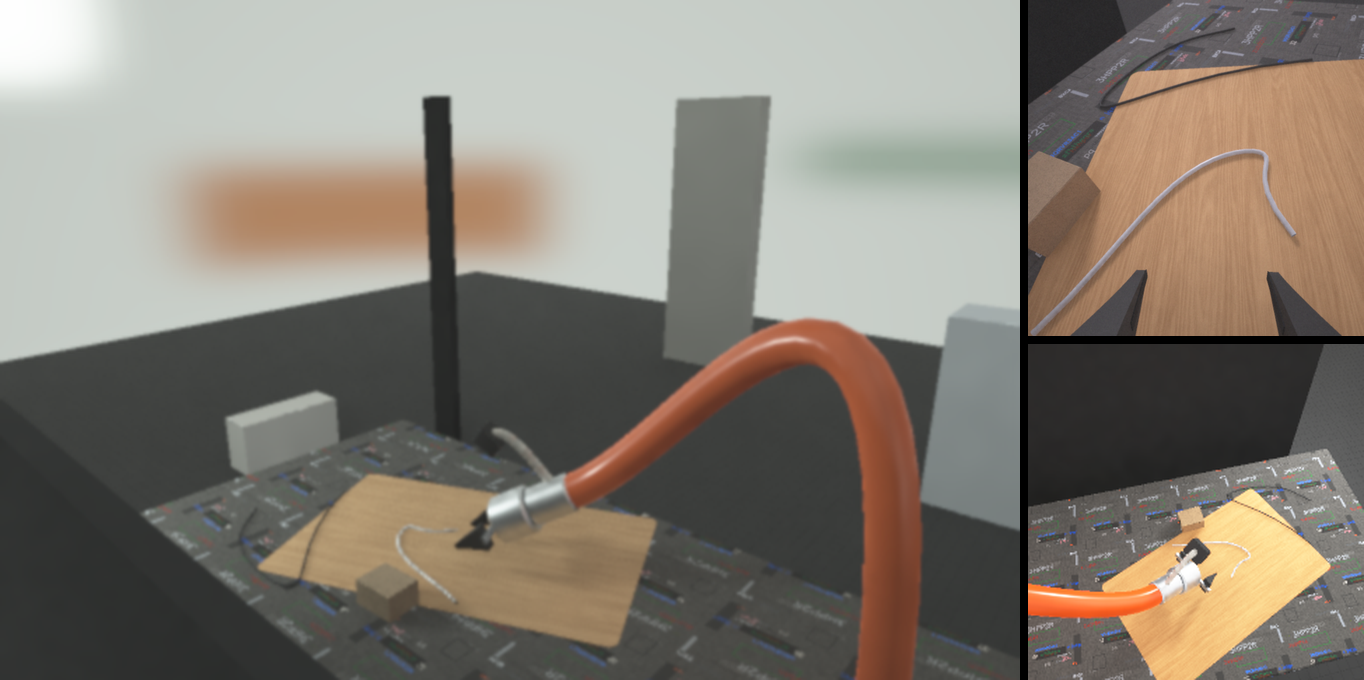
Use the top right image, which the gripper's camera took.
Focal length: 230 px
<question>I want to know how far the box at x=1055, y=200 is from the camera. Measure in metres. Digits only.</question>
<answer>0.18</answer>
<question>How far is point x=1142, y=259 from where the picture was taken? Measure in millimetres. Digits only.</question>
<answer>179</answer>
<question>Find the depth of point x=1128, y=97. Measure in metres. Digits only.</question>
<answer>0.31</answer>
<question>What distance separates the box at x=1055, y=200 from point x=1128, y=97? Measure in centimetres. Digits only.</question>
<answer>18</answer>
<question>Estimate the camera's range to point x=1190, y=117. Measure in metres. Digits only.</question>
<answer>0.27</answer>
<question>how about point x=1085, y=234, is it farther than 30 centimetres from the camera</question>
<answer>no</answer>
